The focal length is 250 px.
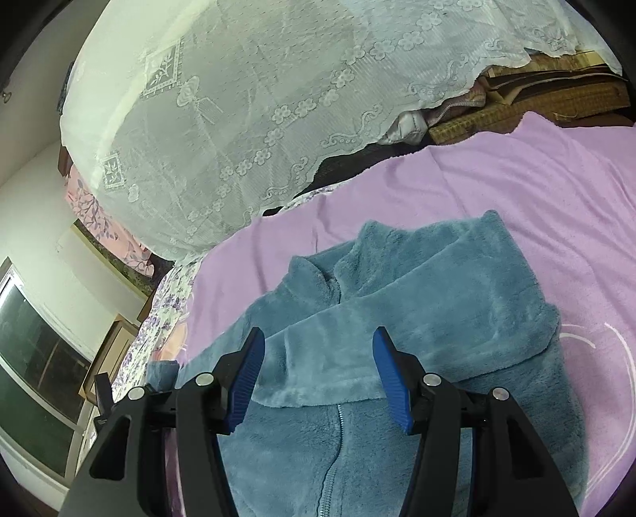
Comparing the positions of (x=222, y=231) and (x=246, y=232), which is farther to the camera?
(x=222, y=231)

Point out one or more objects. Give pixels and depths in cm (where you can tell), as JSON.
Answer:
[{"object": "zipper", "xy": [340, 423], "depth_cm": 17.9}, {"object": "lilac blanket", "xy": [536, 191]}, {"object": "blue fleece jacket", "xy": [417, 302], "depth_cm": 21.4}]

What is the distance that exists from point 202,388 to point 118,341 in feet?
5.542

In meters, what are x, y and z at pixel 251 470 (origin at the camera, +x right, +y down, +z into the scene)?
(-0.067, 0.195, 0.175)

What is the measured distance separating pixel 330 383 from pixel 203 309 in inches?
16.23

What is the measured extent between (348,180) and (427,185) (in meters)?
0.177

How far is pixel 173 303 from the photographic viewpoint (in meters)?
0.747

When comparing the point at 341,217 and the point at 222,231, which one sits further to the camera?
the point at 222,231

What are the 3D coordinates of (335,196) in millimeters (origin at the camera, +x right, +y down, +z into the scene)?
(29, -135, 433)

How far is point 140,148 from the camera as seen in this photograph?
537 millimetres

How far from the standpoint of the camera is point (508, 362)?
0.400 ft

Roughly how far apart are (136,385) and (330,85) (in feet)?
3.089

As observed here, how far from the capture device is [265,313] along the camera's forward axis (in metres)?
0.323

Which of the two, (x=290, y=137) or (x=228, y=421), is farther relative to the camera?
(x=290, y=137)

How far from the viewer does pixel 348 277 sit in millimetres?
289

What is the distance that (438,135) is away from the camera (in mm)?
398

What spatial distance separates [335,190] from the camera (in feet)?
1.468

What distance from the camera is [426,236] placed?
9.83 inches
